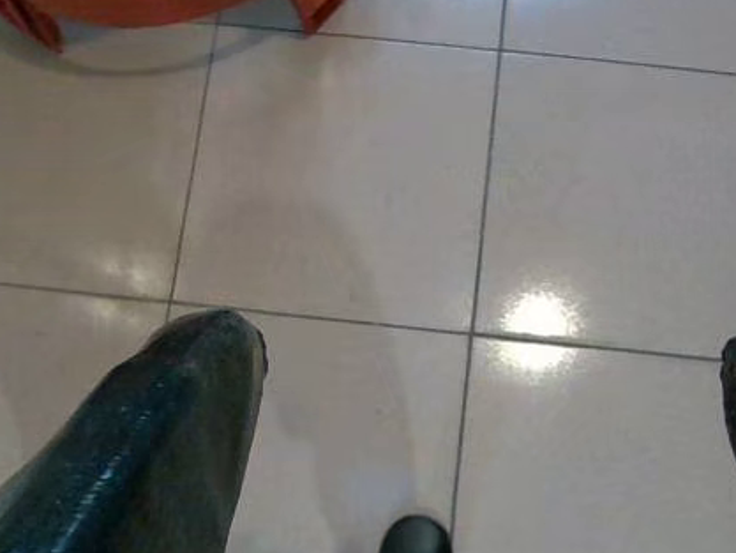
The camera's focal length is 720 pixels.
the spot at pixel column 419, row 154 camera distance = 69.4 cm
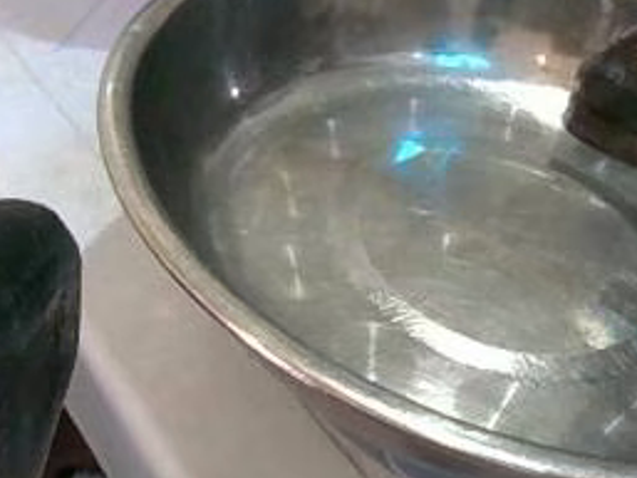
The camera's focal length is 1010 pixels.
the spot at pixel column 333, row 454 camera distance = 18.4 cm
